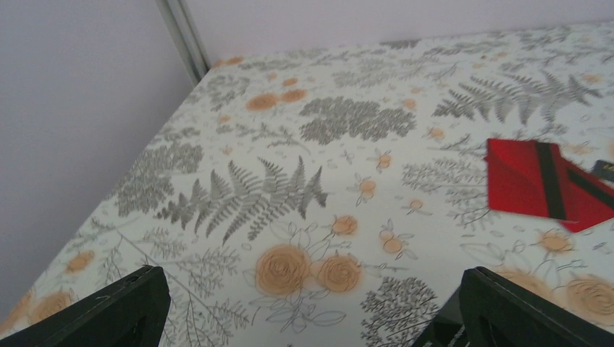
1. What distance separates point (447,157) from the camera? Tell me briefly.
Point (447,157) lies at roughly 10.7 inches from the camera.
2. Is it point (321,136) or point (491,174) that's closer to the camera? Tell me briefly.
Of point (321,136) and point (491,174), the one in front from the camera's view is point (491,174).
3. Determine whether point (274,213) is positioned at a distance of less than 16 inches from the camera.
Yes
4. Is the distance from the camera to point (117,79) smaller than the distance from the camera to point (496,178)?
No
